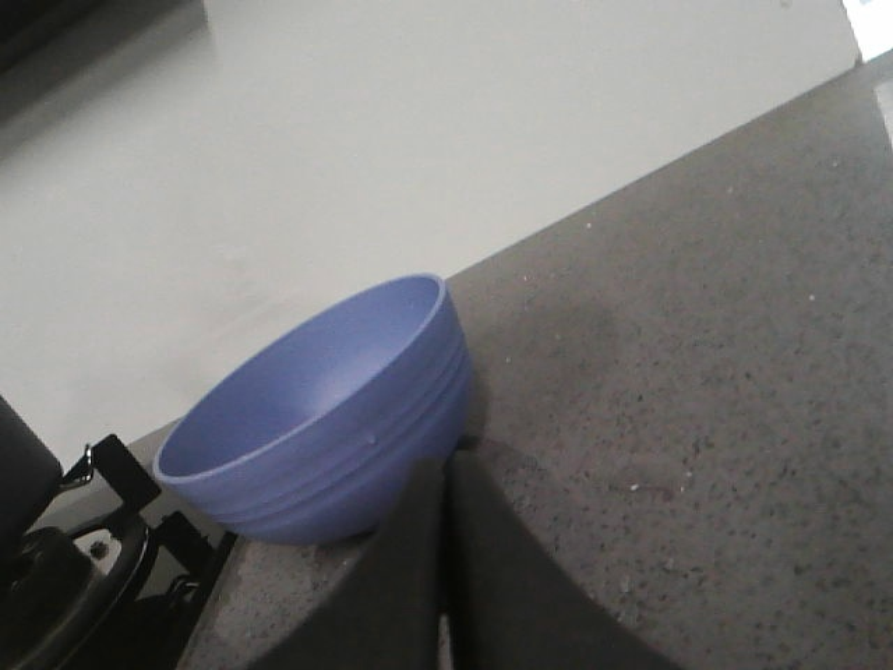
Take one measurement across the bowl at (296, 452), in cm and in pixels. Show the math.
True span ≈ 12.1 cm
Edges: (216, 518), (459, 324)
Apparent span = sqrt((459 - 216)^2 + (518 - 324)^2) = 311 px
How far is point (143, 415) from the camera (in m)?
0.641
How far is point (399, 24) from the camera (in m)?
0.506
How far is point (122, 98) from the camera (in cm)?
53.5
